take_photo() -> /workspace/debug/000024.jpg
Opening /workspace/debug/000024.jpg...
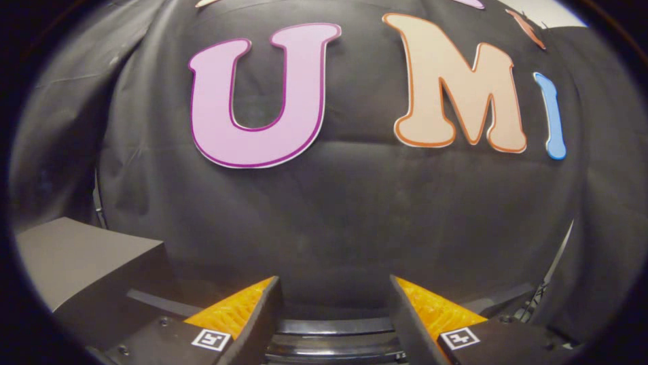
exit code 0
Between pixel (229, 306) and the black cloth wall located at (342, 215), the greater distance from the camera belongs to the black cloth wall located at (342, 215).
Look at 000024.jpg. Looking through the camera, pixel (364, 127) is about 33.5 cm away.
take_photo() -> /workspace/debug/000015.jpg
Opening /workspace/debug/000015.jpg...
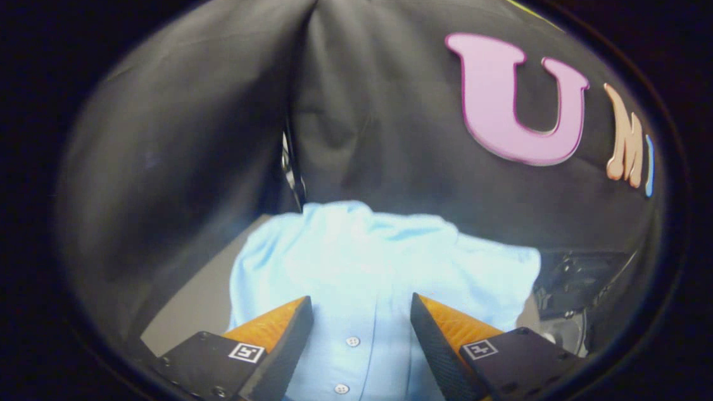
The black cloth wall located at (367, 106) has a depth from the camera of 39.0 cm.
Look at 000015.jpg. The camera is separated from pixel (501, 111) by 29.1 cm.
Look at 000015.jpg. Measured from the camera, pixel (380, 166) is 45.5 cm away.
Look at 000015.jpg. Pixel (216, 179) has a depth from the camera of 30.9 cm.
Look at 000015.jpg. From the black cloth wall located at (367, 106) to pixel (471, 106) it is 20.8 cm.
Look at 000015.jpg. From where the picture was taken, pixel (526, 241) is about 40.7 cm away.
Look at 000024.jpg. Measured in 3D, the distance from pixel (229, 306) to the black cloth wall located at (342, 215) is 27.5 cm.
